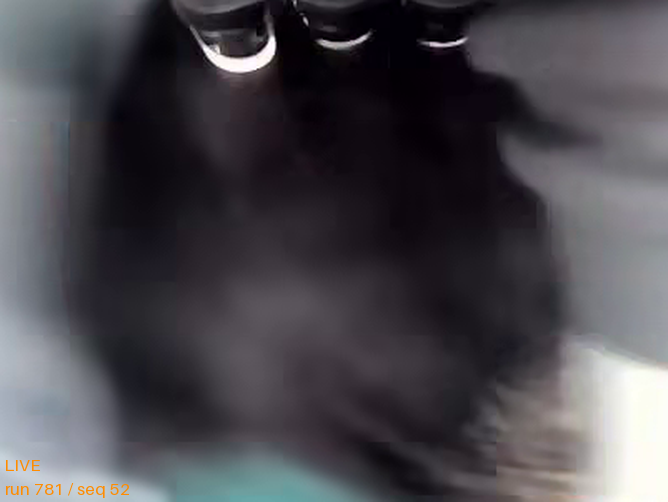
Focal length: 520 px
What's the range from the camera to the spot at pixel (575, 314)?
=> About 0.078 m.
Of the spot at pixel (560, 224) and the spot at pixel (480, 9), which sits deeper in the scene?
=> The spot at pixel (560, 224) is the more distant one.
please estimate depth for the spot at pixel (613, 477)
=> About 0.074 m.
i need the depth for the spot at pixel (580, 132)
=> The camera is 0.063 m from the spot at pixel (580, 132).
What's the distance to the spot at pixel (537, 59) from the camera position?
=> 0.062 m.
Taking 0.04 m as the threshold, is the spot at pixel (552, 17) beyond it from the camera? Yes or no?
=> yes
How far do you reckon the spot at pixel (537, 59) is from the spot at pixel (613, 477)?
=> 0.061 m or so.
